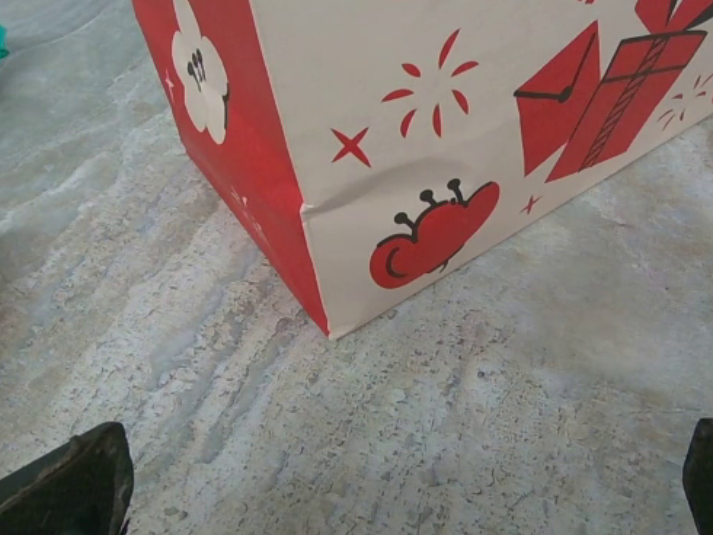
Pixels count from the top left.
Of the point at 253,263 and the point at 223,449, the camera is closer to the point at 223,449.
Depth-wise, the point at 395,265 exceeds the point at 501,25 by four centimetres.
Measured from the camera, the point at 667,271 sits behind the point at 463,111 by four centimetres.
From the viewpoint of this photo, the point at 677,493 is twelve centimetres away.
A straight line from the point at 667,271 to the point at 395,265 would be eight centimetres long.
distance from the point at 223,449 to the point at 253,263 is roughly six centimetres
